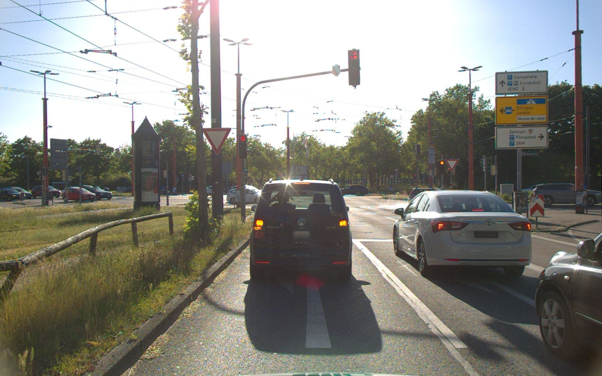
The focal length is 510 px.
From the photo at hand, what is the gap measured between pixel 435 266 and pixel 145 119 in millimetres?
25174

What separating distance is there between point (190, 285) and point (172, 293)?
85cm

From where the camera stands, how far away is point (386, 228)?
19.3 meters

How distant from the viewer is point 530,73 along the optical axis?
22.2 meters

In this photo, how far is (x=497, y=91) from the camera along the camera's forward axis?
2247 cm

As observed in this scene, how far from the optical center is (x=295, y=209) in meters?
9.85

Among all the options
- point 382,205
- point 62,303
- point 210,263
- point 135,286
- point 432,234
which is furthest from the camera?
point 382,205

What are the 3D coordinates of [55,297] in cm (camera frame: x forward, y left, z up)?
(522, 258, -110)

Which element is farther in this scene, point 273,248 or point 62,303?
point 273,248

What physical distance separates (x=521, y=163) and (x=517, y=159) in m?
1.34

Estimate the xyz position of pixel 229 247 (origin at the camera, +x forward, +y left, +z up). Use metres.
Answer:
(11.23, 1.69, -1.31)

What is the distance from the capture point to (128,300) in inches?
237

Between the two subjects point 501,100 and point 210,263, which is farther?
point 501,100

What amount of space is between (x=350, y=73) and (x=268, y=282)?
10276mm

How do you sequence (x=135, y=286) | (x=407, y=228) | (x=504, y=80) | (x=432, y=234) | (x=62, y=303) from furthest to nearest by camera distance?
(x=504, y=80) → (x=407, y=228) → (x=432, y=234) → (x=135, y=286) → (x=62, y=303)

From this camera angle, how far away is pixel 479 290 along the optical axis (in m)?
7.60

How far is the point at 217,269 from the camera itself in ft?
28.1

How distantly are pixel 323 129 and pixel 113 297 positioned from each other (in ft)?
102

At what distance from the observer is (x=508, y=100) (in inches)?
882

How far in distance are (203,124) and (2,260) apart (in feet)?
27.2

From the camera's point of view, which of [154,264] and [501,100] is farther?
[501,100]

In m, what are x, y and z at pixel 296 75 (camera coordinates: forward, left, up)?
(17.63, 0.33, 3.62)

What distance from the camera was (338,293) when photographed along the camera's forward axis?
737cm
